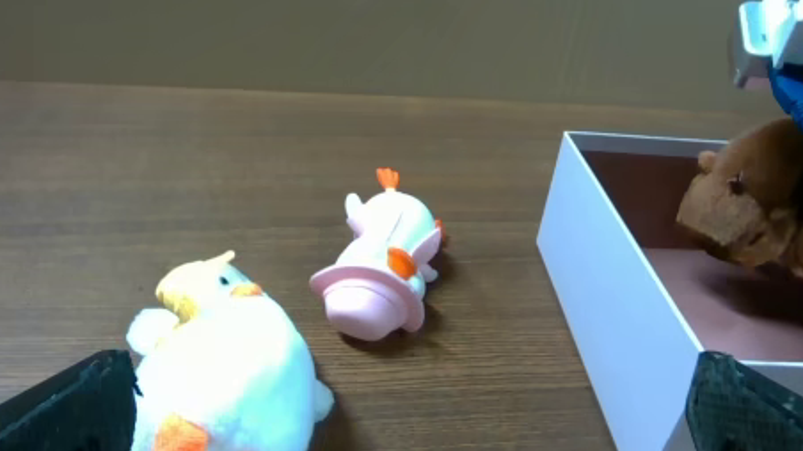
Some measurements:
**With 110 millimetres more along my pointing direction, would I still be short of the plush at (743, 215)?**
yes

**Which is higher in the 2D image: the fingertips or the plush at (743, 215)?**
the plush at (743, 215)

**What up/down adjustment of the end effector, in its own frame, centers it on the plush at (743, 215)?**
down: 94 millimetres

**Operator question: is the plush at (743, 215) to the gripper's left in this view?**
no

